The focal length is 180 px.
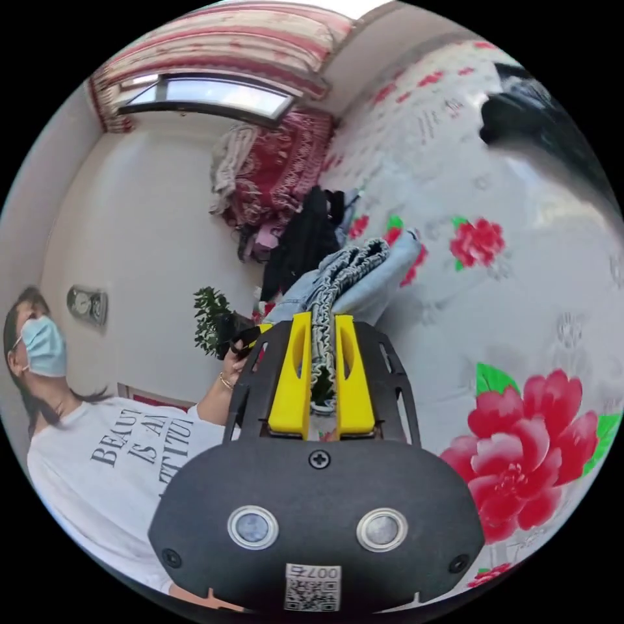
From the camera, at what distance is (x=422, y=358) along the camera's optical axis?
8.81 inches

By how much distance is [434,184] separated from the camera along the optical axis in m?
0.239

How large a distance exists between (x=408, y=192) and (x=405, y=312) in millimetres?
265

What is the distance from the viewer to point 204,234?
3.730 feet

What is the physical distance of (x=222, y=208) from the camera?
105.0cm

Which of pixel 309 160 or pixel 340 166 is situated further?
pixel 309 160

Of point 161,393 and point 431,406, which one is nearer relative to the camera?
point 431,406

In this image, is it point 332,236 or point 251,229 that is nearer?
point 332,236

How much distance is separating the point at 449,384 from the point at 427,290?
0.136 meters

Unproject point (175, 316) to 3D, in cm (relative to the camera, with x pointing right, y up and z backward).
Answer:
(-101.3, 2.7, -112.3)

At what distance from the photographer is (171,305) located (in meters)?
1.103

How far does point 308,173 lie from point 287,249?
715mm

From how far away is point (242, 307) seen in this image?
53.06 inches

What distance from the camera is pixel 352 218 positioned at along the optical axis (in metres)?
0.477

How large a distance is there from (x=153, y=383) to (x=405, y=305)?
1.649 meters

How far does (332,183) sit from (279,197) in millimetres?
328

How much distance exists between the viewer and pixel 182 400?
1.164 metres

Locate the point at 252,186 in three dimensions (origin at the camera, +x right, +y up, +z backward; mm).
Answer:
(-344, 750, -840)

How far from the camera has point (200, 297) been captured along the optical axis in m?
0.903

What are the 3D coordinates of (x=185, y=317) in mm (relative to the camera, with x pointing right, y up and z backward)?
(-946, 17, -1160)

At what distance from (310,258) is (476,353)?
440 millimetres

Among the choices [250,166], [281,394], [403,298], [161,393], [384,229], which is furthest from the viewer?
[161,393]

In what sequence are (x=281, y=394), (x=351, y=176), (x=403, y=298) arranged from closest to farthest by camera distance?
(x=281, y=394), (x=403, y=298), (x=351, y=176)
